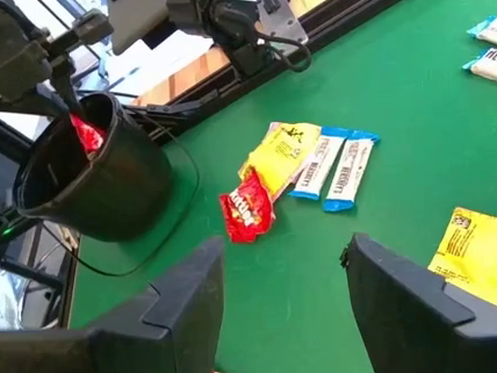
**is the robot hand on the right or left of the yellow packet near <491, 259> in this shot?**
left

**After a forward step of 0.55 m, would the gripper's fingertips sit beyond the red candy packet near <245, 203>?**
yes

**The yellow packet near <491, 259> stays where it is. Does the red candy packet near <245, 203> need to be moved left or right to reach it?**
right

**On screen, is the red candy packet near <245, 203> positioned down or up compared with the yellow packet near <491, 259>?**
up

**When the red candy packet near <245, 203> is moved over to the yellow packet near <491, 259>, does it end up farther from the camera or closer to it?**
closer

